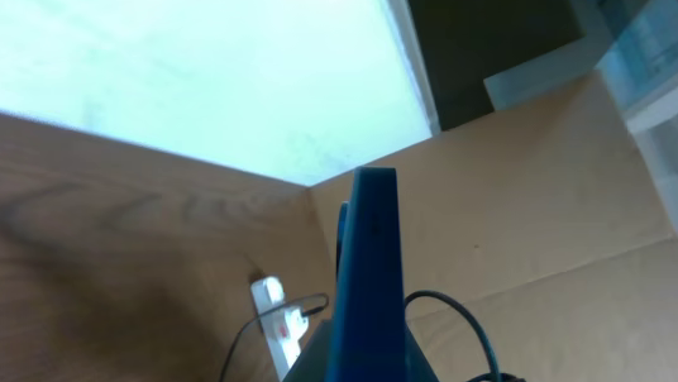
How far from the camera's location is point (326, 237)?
1104mm

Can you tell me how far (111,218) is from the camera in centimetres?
46.8

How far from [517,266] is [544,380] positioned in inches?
10.27

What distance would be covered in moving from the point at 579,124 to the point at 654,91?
1.973 meters

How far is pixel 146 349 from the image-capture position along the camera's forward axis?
0.443 meters

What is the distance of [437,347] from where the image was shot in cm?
97.5

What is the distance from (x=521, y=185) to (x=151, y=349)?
816 mm

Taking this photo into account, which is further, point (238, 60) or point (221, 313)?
point (221, 313)

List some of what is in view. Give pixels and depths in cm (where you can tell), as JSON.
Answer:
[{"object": "phone", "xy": [371, 247]}, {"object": "cardboard wall", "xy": [530, 196], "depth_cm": 92.7}]

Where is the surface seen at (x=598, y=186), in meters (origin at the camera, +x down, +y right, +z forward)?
(-0.010, 0.583, 0.879)

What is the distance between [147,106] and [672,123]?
11.504 feet

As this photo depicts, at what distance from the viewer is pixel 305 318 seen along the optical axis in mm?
678

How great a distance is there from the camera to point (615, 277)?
2.812 ft

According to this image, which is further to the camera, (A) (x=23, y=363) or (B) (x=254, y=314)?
(B) (x=254, y=314)

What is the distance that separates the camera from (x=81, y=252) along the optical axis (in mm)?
417

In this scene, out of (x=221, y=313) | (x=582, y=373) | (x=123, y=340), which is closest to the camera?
(x=123, y=340)

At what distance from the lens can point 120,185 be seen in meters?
0.498

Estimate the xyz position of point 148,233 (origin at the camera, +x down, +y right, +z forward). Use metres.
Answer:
(0.052, -0.230, 0.513)
